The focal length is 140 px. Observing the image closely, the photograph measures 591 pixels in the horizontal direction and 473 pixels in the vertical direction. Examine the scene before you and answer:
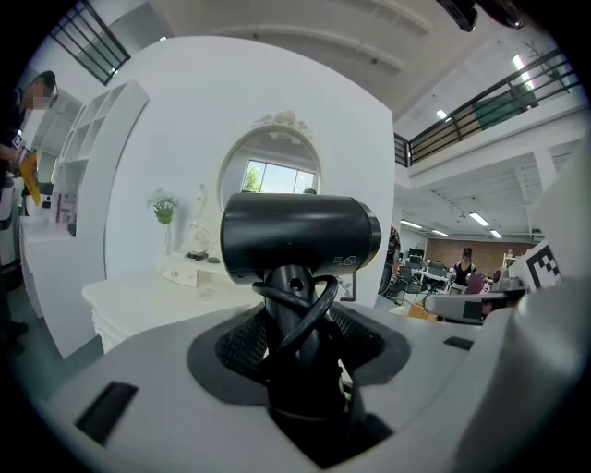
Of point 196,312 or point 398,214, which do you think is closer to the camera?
point 196,312

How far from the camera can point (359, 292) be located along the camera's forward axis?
67.4cm

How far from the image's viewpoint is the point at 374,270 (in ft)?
2.261

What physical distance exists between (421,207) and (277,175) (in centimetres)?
512.0

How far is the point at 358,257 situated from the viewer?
112mm

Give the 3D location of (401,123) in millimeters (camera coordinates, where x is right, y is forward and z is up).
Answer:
(2805, 2657, 3053)

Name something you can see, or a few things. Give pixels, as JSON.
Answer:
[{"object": "cord", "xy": [323, 300]}]

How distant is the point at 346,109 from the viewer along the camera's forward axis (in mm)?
636

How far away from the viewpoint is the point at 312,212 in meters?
0.106

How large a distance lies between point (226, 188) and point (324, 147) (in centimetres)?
51.6

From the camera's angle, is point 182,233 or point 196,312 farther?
point 182,233

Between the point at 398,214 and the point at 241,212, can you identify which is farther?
the point at 398,214

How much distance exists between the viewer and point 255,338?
0.082 metres

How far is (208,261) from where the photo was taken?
1.671 feet

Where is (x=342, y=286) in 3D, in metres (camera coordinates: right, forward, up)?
(0.210, 0.628, -0.248)

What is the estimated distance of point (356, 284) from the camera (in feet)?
2.195

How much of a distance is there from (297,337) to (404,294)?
4.284 m

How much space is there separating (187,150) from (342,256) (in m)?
0.835
